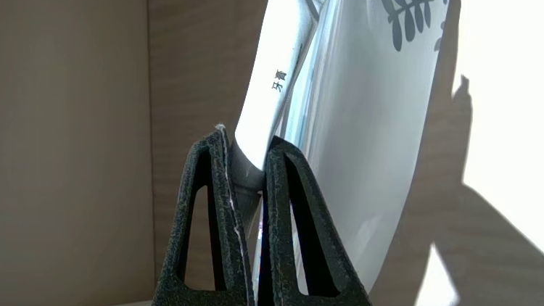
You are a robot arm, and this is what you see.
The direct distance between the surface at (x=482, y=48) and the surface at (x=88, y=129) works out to 27.3 centimetres.
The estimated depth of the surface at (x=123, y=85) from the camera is 39.0 centimetres.
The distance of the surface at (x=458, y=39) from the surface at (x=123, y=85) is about 25.7 centimetres.
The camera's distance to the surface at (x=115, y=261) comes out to 35.9 centimetres.
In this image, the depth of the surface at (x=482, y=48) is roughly 25.0 centimetres.
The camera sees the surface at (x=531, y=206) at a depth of 22.7 centimetres.
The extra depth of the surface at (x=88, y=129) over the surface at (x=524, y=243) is 13.2 centimetres.
